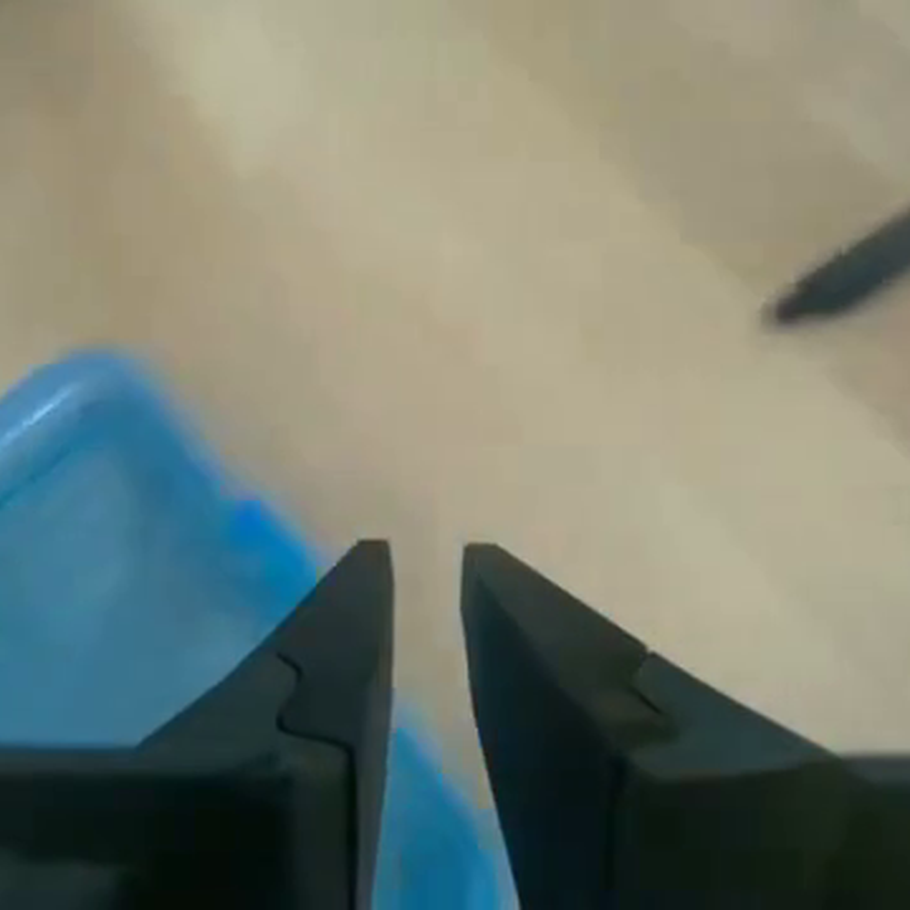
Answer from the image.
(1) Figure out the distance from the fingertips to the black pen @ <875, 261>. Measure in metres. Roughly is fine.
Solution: 0.18 m from the fingertips.
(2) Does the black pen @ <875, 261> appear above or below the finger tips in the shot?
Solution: The black pen @ <875, 261> appears above the finger tips in the shot.
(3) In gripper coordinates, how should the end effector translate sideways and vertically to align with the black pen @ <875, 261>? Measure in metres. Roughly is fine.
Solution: Shift 0.13 m to the right and 0.03 m up.
